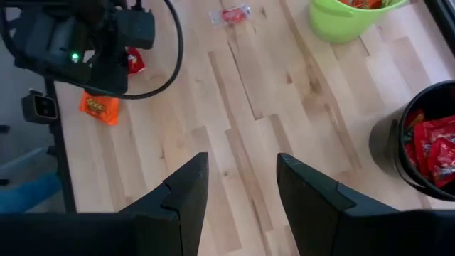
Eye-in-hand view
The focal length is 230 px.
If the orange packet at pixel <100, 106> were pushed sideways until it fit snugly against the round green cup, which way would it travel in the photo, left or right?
Right.
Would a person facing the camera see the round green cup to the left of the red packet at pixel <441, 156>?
No.
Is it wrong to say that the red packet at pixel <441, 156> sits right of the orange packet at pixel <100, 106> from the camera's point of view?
No.
